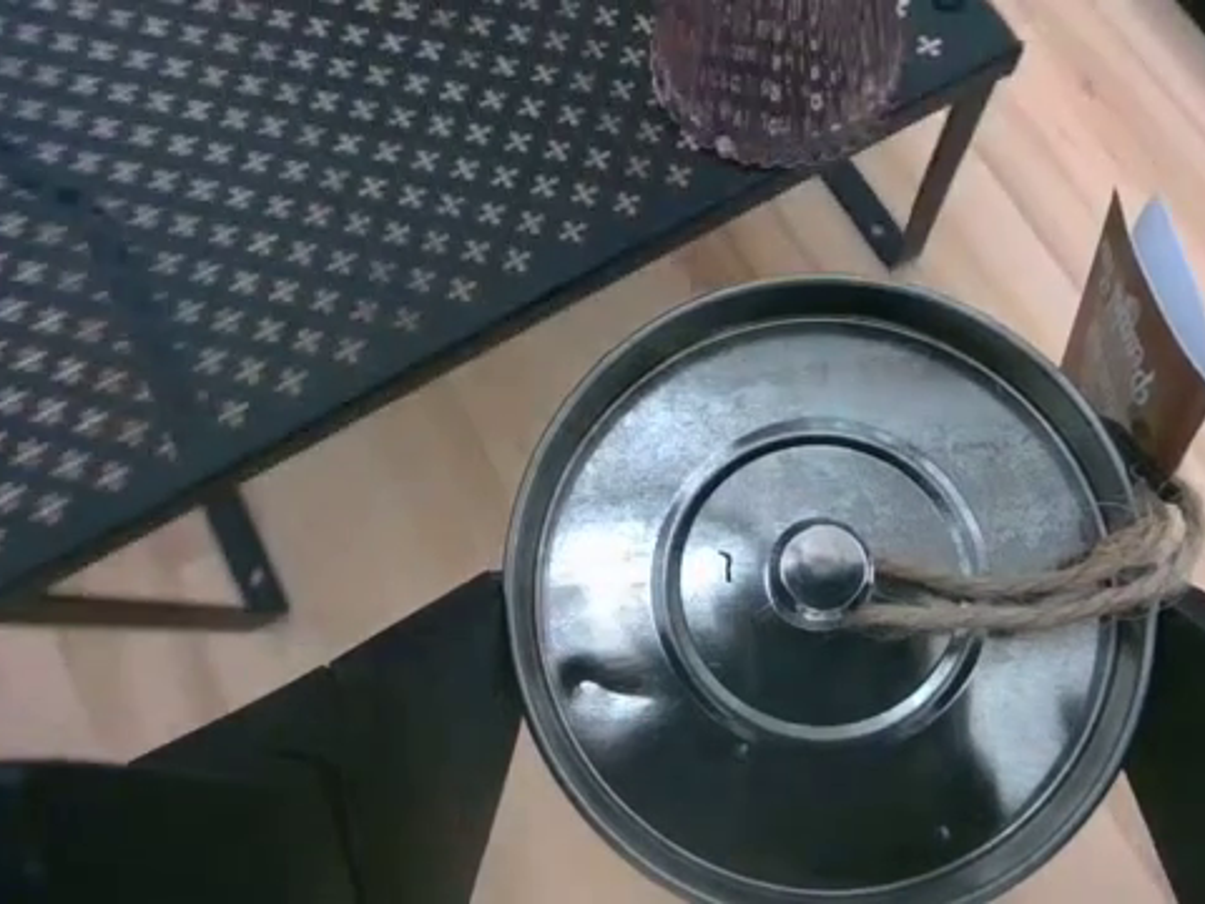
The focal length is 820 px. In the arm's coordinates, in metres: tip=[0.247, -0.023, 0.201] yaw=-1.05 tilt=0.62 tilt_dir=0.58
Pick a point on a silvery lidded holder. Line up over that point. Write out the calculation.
Silvery lidded holder: at (822, 591)
Where the gripper would land: (803, 595)
Gap right in the picture ≈ 0.002 m
Gap up in the picture ≈ -0.001 m
Picture right, in the arm's axes = (cos(yaw), sin(yaw)) = (cos(-1.05), sin(-1.05)) = (0.498, -0.867)
Picture up, in the arm's axes = (-sin(yaw), cos(yaw)) = (0.867, 0.498)
Move = gap right * picture right + gap up * picture up = 0.002 * (0.498, -0.867) + (-0.001) * (0.867, 0.498) = (0.000, -0.002) m
New position = tip + move = (0.247, -0.023) + (0.000, -0.002) = (0.247, -0.025) m
Length of the move = sqrt(0.000^2 + (-0.002)^2) = 0.002 m
Lined up already (within 0.02 m)? 0.002 < 0.02, so yes
